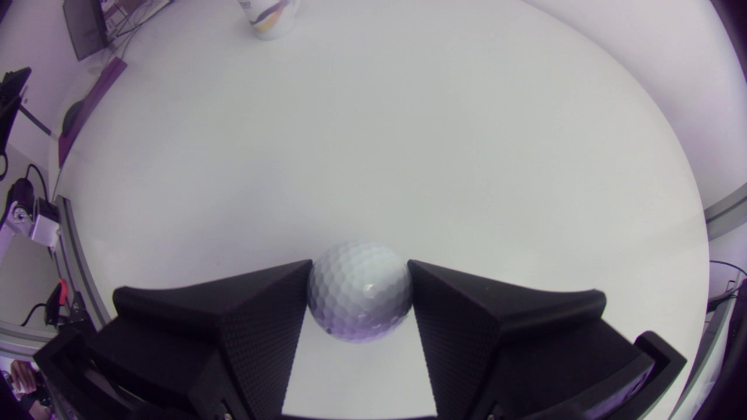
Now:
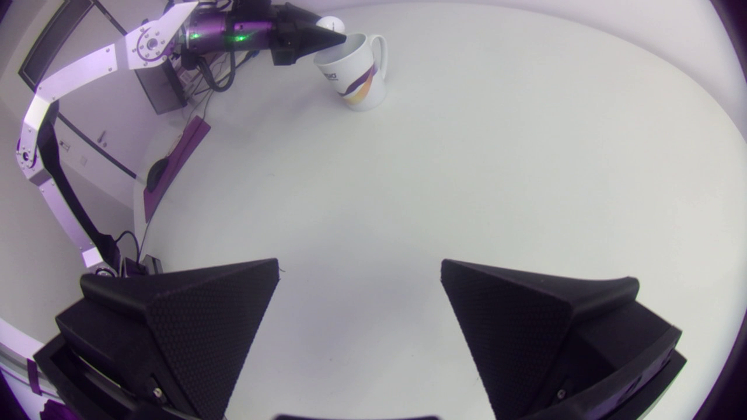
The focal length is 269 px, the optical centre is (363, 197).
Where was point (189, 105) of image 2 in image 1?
[109, 50]
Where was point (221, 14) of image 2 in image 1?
out of view
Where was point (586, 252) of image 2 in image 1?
[476, 162]
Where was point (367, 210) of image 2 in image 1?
[260, 120]
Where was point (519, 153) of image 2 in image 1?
[411, 76]
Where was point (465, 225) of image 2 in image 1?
[352, 130]
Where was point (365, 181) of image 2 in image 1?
[262, 95]
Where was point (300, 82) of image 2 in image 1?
[217, 19]
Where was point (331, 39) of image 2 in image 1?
out of view
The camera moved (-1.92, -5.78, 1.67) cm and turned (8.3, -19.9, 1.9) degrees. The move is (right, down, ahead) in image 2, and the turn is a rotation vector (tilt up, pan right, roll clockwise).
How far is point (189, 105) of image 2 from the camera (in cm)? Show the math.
In image 1: (109, 50)
Lens distortion: too large to triangulate
Estimated depth ≈ 94.7 cm
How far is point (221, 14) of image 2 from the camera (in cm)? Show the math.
In image 1: out of view, so can't triangulate
Estimated depth ≈ 22.8 cm
